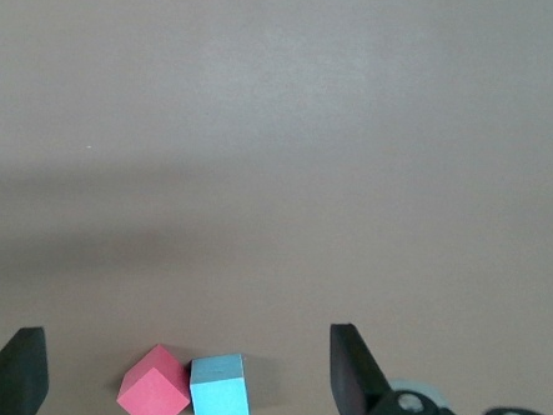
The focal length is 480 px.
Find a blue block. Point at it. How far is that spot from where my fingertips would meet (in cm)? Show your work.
Where the fingertips would meet: at (189, 331), depth ≈ 16.4 cm
Blue block: at (220, 396), depth ≈ 54.6 cm
Ahead = object depth - fingertip depth = 54.6 - 16.4 = 38.2 cm
Right of the fingertips ≈ 1.0 cm
Down from the fingertips ≈ 21.4 cm
Distance = sqrt(ahead^2 + right^2 + down^2) = sqrt(38.2^2 + 1.0^2 + 21.4^2) = 43.8 cm
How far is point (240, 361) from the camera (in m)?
0.581
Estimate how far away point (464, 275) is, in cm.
59.6
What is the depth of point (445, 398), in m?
0.609
